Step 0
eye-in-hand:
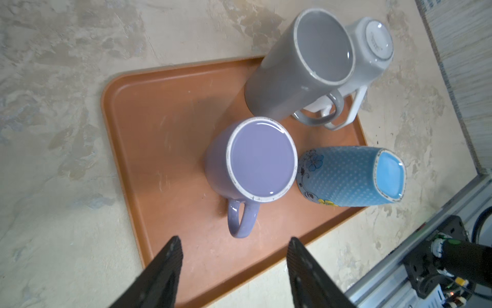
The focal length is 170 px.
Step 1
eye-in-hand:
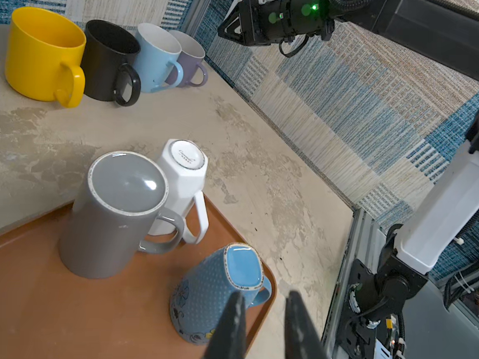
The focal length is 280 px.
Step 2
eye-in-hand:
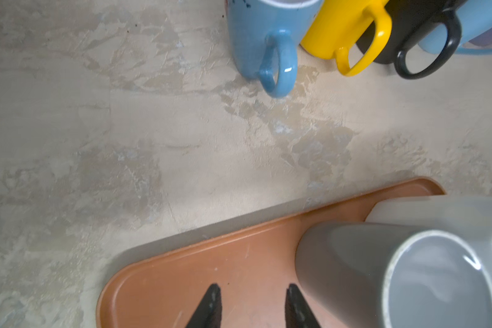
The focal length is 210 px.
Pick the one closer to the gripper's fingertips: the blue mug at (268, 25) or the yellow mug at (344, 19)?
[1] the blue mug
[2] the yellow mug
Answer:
1
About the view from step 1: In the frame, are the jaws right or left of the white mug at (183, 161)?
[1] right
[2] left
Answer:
1
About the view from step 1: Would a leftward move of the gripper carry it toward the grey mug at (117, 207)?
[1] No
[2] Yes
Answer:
2
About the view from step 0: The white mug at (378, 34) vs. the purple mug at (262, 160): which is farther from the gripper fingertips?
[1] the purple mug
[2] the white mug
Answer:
2
